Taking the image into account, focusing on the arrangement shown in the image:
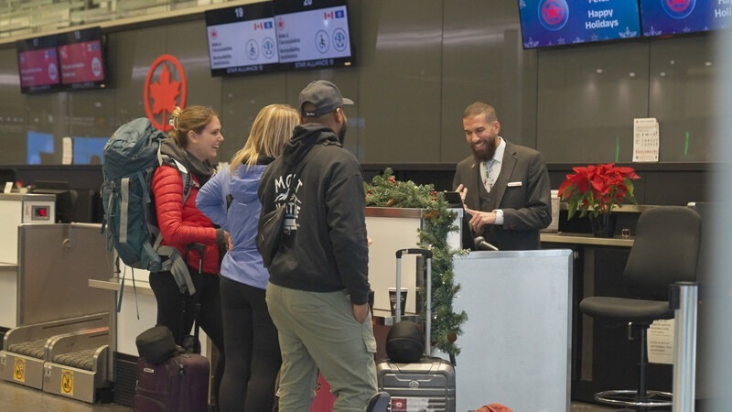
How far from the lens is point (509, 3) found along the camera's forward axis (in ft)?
20.9

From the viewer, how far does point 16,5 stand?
1062cm

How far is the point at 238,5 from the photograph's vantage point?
26.4ft

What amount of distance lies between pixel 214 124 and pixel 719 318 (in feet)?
9.90

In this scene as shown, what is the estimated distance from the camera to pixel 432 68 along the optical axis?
6.85 meters

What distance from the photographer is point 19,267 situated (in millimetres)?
5496

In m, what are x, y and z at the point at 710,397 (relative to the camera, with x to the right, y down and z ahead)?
(0.44, 0.25, 1.17)

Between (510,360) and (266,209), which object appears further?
(510,360)

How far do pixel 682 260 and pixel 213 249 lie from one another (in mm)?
2221

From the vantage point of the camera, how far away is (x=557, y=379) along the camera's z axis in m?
3.68

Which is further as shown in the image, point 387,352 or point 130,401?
point 130,401

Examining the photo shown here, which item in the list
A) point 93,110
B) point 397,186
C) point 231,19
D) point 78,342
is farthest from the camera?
point 93,110

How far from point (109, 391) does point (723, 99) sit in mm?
4280

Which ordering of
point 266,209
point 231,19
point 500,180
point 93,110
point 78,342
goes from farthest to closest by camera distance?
point 93,110 > point 231,19 > point 78,342 > point 500,180 > point 266,209

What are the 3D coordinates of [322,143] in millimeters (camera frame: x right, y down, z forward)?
(-133, -192, 2795)

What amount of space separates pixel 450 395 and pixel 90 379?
2.43m

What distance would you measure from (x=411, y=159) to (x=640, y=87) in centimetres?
194

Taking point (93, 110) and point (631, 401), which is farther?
point (93, 110)

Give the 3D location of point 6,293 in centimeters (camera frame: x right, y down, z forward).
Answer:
(-222, 54, 564)

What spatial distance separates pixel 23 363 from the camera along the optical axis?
5.24m

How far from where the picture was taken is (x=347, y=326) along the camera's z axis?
8.96ft

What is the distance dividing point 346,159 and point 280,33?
5.21m

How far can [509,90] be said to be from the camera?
6348mm
